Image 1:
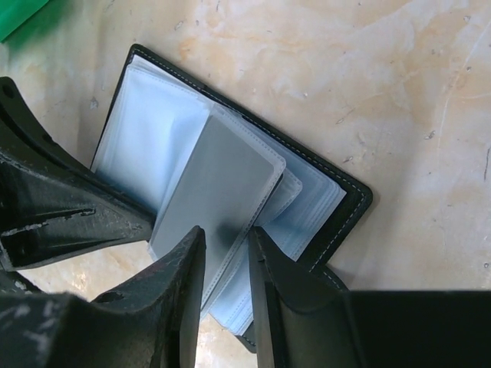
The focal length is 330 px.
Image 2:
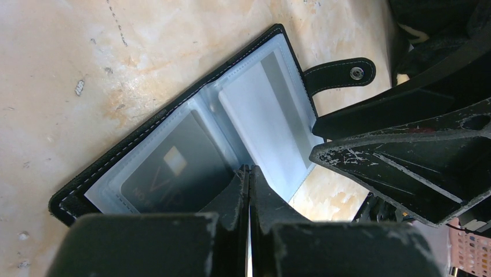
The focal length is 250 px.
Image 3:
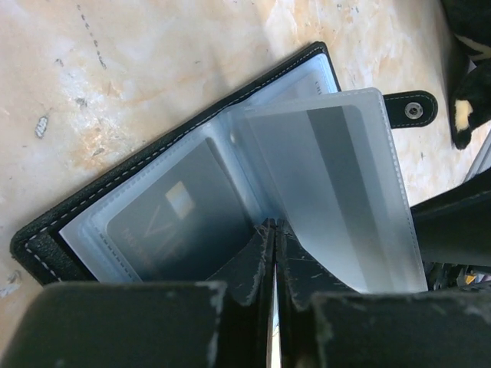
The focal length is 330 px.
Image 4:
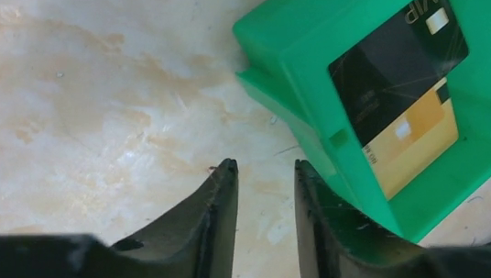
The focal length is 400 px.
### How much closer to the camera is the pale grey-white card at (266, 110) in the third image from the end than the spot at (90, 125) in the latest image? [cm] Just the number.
2.3

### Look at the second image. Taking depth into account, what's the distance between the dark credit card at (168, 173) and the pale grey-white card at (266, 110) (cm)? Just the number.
6.9

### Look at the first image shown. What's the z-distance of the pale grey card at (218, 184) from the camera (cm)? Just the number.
16.2

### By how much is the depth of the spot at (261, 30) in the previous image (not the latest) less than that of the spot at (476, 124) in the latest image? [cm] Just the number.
8.7

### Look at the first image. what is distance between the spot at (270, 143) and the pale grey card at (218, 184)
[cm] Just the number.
3.2

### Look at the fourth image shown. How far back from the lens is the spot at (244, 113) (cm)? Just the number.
19.9

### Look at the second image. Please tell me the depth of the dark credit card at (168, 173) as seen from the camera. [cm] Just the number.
10.9

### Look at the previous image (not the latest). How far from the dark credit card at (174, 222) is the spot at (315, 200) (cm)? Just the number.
5.1

